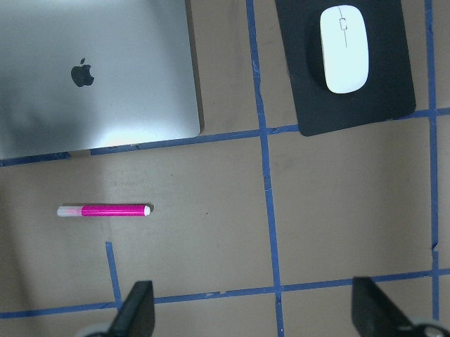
Input: Given the gripper's current pointing direction, how far ahead of the fingertips is the mouse at (342,26) in cm?
Output: 28.3 cm
Input: Identify whether the end effector should move up or down in the wrist image to point at the mouse at (342,26).
Output: up
Input: For alignment with the mouse at (342,26), is a left correction of the hand required?
Output: no
